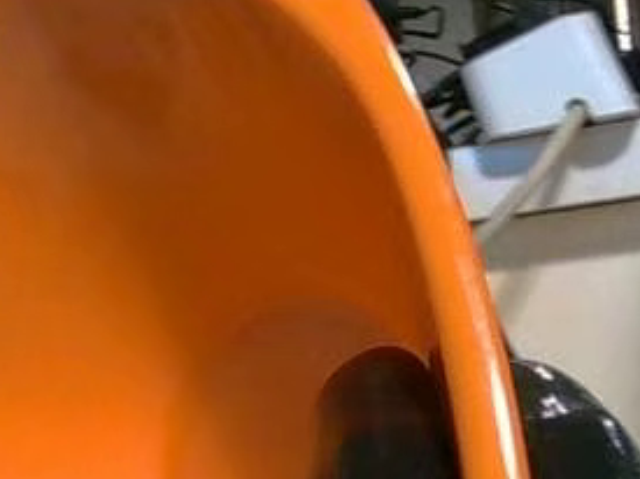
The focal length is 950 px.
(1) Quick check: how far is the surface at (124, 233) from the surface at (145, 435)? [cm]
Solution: 4.2 cm.
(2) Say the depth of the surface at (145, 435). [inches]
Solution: 7.1 in.
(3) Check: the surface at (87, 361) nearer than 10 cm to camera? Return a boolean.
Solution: False
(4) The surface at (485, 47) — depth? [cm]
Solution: 43.7 cm.
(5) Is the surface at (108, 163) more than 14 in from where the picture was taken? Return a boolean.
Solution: False
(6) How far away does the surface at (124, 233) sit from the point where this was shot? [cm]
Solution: 16.6 cm.
